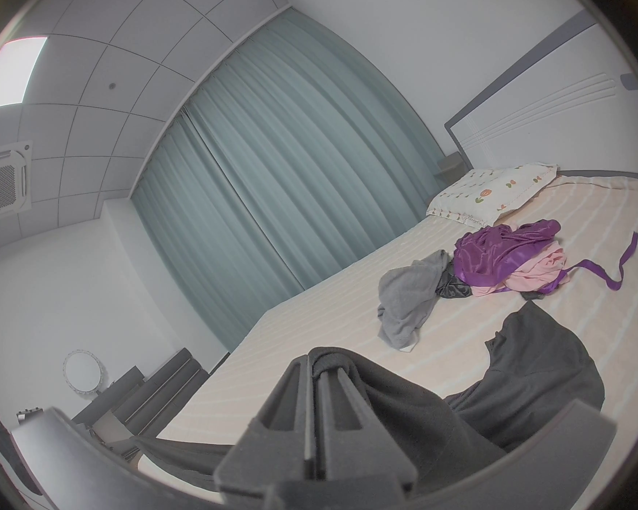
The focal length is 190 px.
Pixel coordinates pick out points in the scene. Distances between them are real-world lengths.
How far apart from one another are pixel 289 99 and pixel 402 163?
1122mm

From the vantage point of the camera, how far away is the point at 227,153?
1593 millimetres

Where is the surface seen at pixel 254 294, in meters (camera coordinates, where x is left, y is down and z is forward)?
(0.705, 0.431, 1.958)

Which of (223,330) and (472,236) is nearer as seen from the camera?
(472,236)

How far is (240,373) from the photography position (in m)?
0.746

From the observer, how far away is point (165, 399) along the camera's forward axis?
1.324 m

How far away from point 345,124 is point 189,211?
1860 millimetres

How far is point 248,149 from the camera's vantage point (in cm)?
155.0

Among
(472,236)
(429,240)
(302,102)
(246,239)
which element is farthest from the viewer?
(246,239)

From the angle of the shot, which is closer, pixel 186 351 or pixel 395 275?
pixel 395 275

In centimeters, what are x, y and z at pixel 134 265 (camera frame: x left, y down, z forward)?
(236.6, 12.1, 177.9)

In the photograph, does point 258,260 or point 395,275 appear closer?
point 395,275

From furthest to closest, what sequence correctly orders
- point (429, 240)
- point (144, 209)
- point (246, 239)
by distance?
1. point (144, 209)
2. point (246, 239)
3. point (429, 240)

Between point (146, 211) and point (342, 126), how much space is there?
2.759 meters

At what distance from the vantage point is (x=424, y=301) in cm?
44.6

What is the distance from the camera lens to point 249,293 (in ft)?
6.457

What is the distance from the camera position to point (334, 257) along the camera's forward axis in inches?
65.96

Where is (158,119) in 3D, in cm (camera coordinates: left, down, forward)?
(182.5, -159.6, 144.1)

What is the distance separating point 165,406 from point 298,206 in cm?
252.3

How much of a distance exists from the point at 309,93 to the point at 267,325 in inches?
74.88

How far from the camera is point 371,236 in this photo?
5.136ft

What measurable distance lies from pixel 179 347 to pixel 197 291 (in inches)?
31.49

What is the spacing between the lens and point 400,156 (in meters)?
1.386
